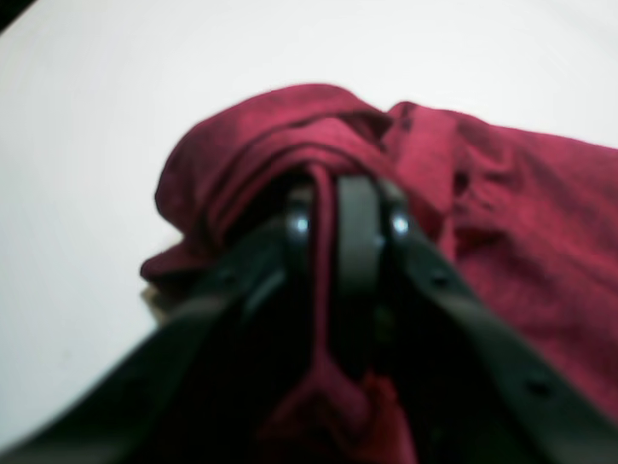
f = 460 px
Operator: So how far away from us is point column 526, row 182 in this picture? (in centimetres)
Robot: 18.4
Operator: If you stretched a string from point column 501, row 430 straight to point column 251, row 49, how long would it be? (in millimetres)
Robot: 247
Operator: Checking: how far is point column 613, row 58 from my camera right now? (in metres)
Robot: 0.241
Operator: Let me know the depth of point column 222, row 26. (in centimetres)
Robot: 27.5
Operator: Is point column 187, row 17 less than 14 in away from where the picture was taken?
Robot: Yes.
